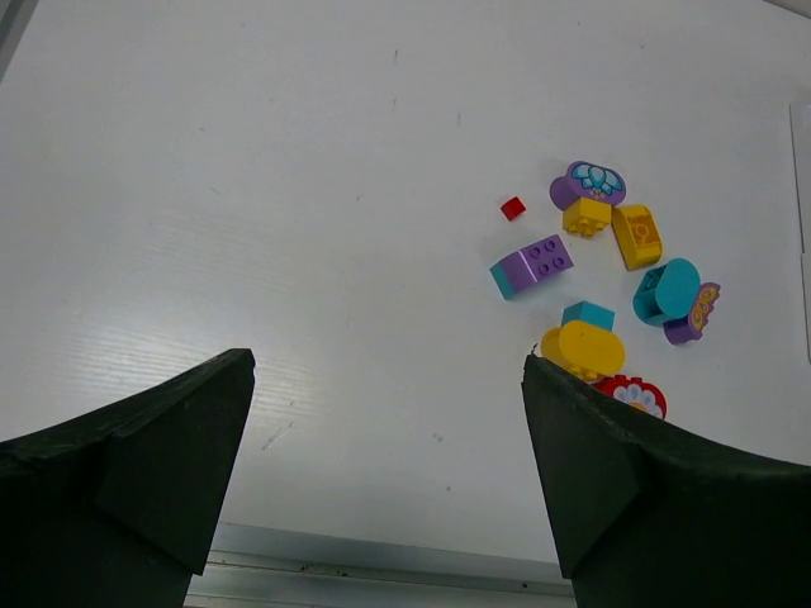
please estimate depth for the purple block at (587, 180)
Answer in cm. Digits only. 45.6
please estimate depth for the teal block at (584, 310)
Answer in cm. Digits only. 42.2
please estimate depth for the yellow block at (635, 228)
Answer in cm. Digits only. 46.9
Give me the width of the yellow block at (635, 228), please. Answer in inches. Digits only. 1.6
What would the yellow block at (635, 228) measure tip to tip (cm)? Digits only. 5.8
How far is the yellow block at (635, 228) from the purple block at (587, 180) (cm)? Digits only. 6.7
